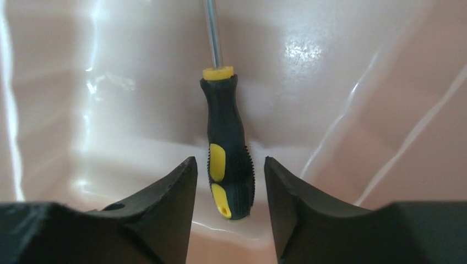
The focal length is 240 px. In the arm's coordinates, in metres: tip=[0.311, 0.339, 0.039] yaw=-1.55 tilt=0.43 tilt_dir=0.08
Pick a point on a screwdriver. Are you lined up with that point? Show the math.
Screwdriver: at (226, 132)
Going straight down, the gripper lands at: (231, 162)
Offset right in the image ~ -0.004 m
Offset up in the image ~ 0.020 m
Image right, in the arm's axes = (cos(yaw), sin(yaw)) = (cos(-1.55), sin(-1.55)) = (0.021, -1.000)
Image up, in the arm's axes = (-sin(yaw), cos(yaw)) = (1.000, 0.021)
Move = offset right * image right + offset up * image up = -0.004 * (0.021, -1.000) + 0.020 * (1.000, 0.021) = (0.020, 0.004) m
Goal = tip + move = (0.311, 0.339) + (0.020, 0.004) = (0.331, 0.343) m
Length of the move = sqrt(0.020**2 + 0.004**2) = 0.02040 m
Lined up (within 0.02 m)? 0.02040 >= 0.02, so no
